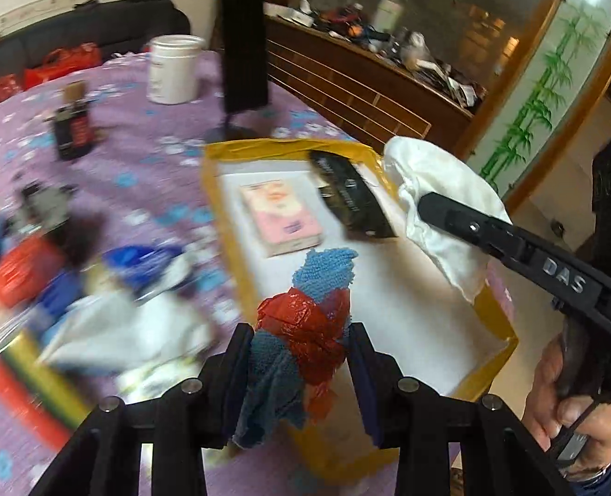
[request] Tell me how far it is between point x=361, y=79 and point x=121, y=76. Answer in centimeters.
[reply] 77.3 centimeters
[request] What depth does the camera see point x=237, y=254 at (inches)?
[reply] 7.8 inches
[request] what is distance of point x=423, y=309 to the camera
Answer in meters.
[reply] 0.265 meters
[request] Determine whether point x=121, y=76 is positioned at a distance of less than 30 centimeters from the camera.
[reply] Nope
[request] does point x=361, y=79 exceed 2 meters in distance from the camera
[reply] Nope
